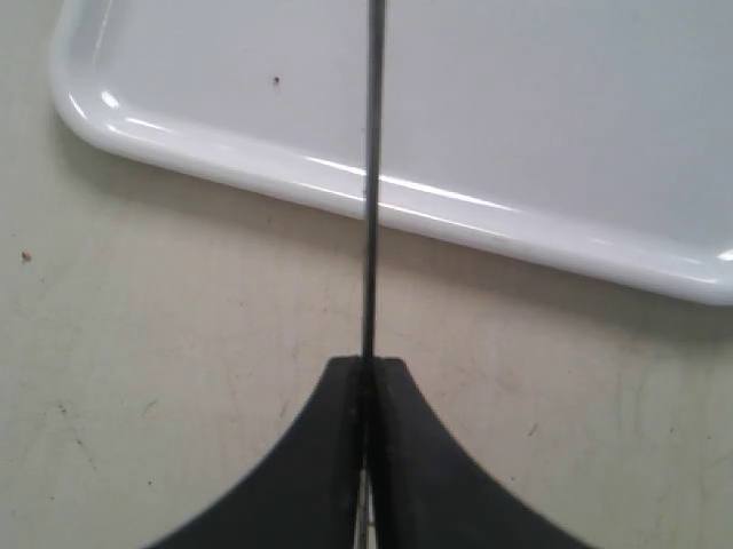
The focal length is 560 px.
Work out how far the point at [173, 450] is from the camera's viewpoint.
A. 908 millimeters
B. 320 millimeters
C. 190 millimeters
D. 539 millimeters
C.
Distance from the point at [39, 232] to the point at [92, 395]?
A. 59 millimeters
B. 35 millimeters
A.
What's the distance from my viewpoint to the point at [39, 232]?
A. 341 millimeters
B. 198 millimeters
B.
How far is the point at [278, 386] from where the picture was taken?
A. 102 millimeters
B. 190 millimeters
B.
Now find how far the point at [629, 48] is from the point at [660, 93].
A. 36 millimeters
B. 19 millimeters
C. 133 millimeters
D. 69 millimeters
B.
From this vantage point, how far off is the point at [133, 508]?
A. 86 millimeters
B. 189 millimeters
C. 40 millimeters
B.
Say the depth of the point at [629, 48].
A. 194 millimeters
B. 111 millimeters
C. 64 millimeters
A.
